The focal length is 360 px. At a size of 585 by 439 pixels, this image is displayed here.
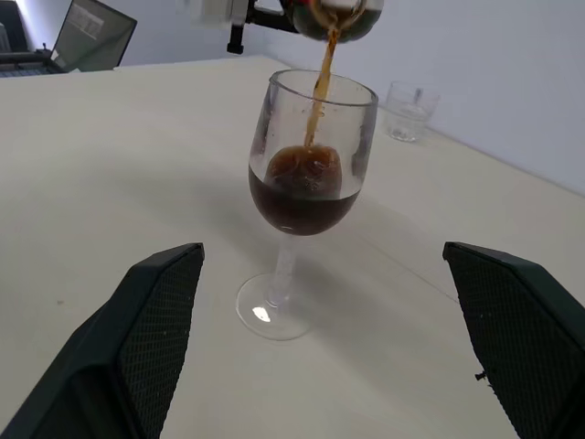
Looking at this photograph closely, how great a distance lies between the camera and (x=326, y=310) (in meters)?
0.312

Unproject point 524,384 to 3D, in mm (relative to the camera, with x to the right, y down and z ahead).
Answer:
(46, 33, 70)

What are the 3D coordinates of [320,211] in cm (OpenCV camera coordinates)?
(1.9, -0.4, 20.8)

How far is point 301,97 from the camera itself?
0.584 feet

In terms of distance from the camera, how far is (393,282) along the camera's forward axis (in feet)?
1.167

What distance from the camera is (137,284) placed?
7.1 centimetres

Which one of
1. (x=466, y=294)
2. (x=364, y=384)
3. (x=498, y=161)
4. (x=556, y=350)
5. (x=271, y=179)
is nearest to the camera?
(x=556, y=350)

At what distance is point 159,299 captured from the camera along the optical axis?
2.83 inches

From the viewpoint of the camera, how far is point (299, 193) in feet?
0.662

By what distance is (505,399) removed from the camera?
0.249ft

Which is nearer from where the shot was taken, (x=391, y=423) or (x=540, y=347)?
(x=540, y=347)

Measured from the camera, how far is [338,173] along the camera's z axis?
0.200m

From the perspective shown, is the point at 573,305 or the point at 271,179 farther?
the point at 271,179

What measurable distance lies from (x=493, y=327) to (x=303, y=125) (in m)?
0.134

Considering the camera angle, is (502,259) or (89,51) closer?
(502,259)

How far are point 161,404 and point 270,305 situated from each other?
23.5 centimetres

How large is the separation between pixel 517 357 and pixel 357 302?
260 millimetres

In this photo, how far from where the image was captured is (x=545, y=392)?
0.212ft

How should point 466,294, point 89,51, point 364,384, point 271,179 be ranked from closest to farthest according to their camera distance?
point 466,294, point 271,179, point 364,384, point 89,51

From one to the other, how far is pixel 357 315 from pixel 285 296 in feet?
0.215

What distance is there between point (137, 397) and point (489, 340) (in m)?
0.075

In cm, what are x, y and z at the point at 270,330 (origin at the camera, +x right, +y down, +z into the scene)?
(-1.4, 8.8, 28.4)

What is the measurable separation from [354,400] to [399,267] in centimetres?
16.2
